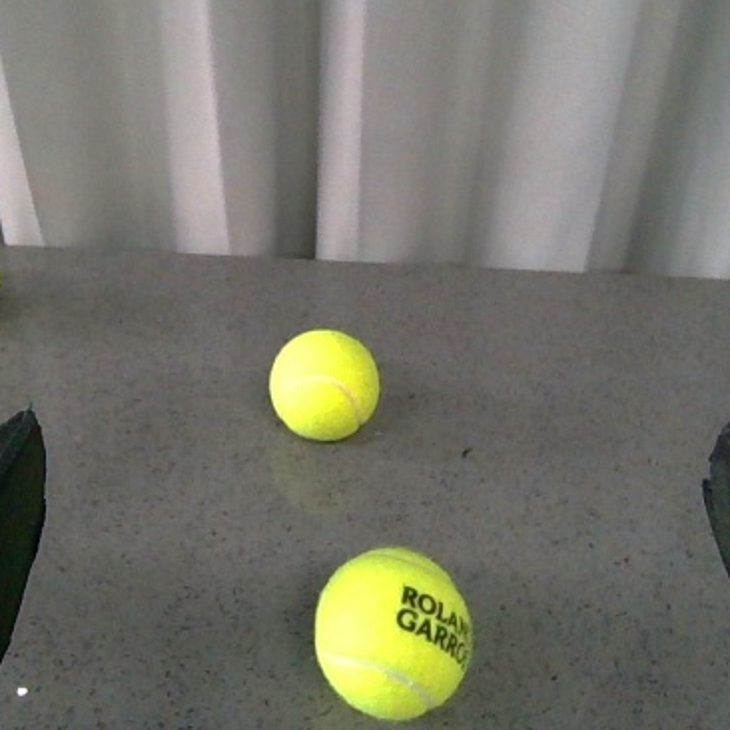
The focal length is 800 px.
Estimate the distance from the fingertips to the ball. That's about 246 millimeters.
